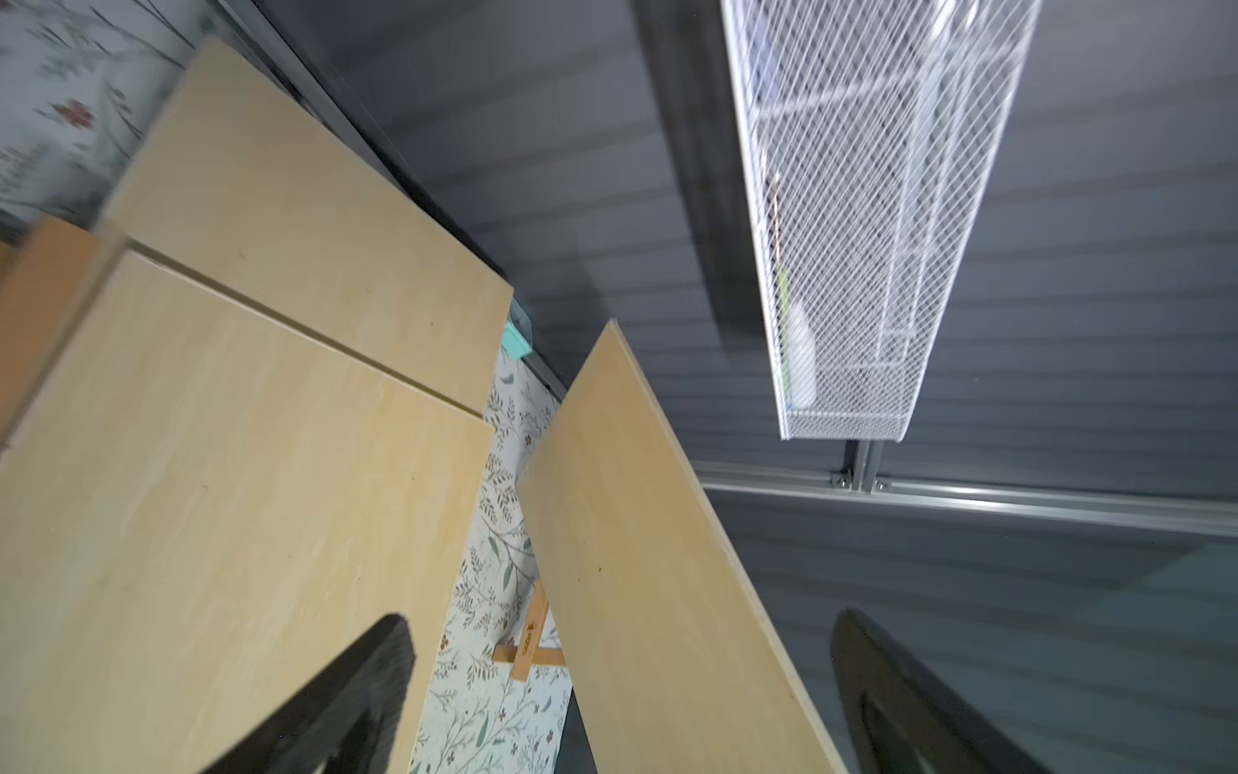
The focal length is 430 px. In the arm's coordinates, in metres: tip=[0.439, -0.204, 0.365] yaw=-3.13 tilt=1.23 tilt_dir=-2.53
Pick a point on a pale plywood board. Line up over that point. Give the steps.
Pale plywood board: pixel (247, 195)
Where the gripper would land: (60, 522)
Gap right in the image ≈ 0.062 m
Gap up in the image ≈ 0.186 m
Image right, in the arm's axes = (cos(yaw), sin(yaw)) = (cos(-3.13), sin(-3.13)) = (-1.000, -0.012)
Image up, in the arm's axes = (-sin(yaw), cos(yaw)) = (0.012, -1.000)
Move = gap right × image right + gap up × image up = 0.062 × (-1.000, -0.012) + 0.186 × (0.012, -1.000) = (-0.060, -0.187) m
Goal = tip + move = (0.439, -0.204) + (-0.060, -0.187) = (0.379, -0.391) m
Length of the move = √((-0.060)² + (-0.187)²) = 0.196 m
Lined up before the move (within 0.02 m)? 0.196 ≥ 0.02, so no
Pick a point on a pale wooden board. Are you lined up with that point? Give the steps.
Pale wooden board: pixel (238, 490)
Where the gripper would land: (60, 522)
Gap right in the image ≈ 0.069 m
Gap up in the image ≈ 0.007 m
Image right, in the arm's axes = (cos(yaw), sin(yaw)) = (cos(-3.13), sin(-3.13)) = (-1.000, -0.012)
Image up, in the arm's axes = (-sin(yaw), cos(yaw)) = (0.012, -1.000)
Move = gap right × image right + gap up × image up = 0.069 × (-1.000, -0.012) + 0.007 × (0.012, -1.000) = (-0.069, -0.008) m
Goal = tip + move = (0.439, -0.204) + (-0.069, -0.008) = (0.370, -0.212) m
Length of the move = √((-0.069)² + (-0.008)²) = 0.069 m
Lined up (within 0.02 m)? 0.069 ≥ 0.02, so no
